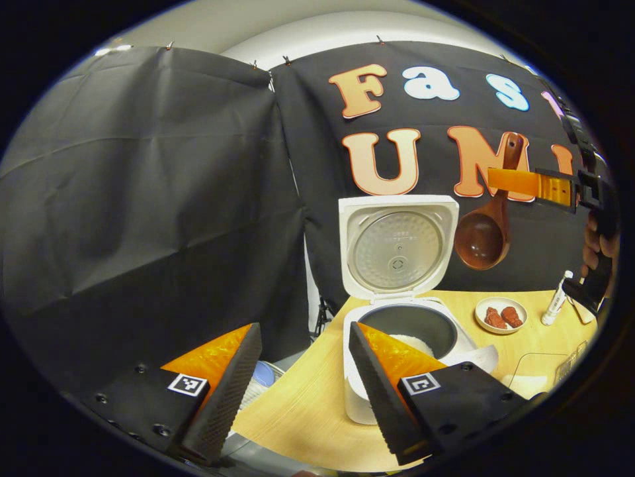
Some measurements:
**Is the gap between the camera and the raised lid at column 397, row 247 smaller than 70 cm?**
yes

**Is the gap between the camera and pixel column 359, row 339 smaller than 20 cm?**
yes

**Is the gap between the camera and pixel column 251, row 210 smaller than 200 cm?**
yes

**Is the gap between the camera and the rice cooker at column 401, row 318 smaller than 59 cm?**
yes

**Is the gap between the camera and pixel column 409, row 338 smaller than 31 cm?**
no

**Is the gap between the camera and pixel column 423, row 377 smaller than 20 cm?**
yes

